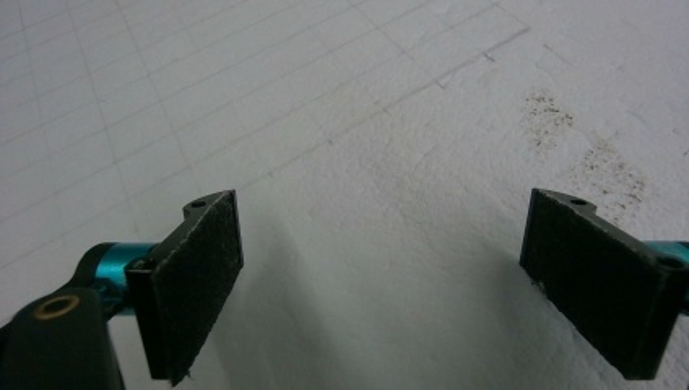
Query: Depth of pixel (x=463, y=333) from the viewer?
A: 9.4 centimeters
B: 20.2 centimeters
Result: A: 9.4 centimeters
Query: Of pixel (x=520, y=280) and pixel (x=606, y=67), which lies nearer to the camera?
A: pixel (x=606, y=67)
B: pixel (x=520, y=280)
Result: B: pixel (x=520, y=280)
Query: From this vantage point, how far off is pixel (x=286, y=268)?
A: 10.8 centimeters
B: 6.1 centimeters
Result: A: 10.8 centimeters
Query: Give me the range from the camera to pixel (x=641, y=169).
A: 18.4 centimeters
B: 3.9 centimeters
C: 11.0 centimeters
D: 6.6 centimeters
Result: C: 11.0 centimeters
